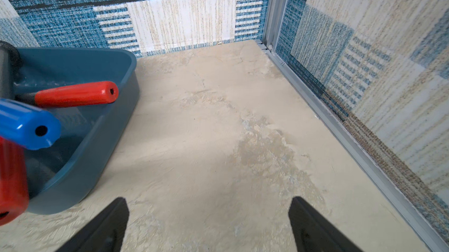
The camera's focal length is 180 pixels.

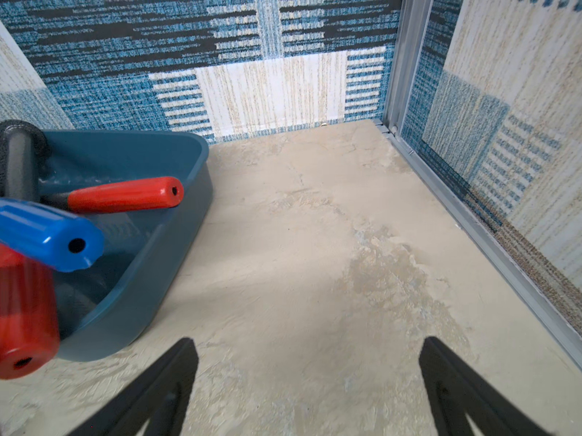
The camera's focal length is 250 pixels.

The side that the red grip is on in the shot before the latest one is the left.
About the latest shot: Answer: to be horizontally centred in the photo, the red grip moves right.
